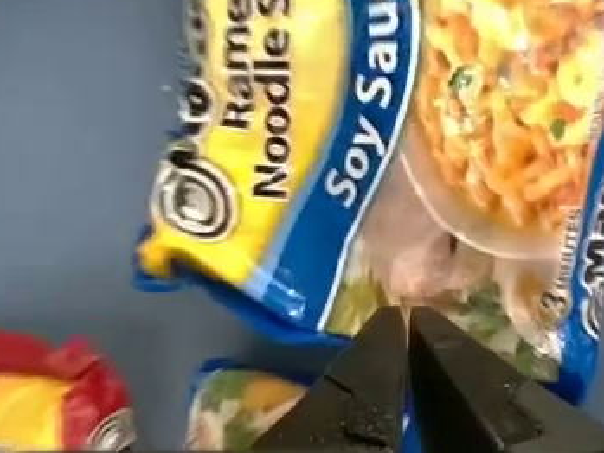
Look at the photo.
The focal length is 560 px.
**Next, the distance between point (507, 111) and point (573, 367). Give it in centimeters. Return JSON.**
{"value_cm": 5.5}

**From this vantage point, how far off is point (573, 367) (centimeters)? Return JSON.**
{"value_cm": 11.1}

**I'd like the distance from the camera to point (507, 111). Give it in centimeters. Return JSON.**
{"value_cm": 10.3}

**Between point (57, 90) and point (507, 227), which is at greater depth? Return JSON.**
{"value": "point (57, 90)"}

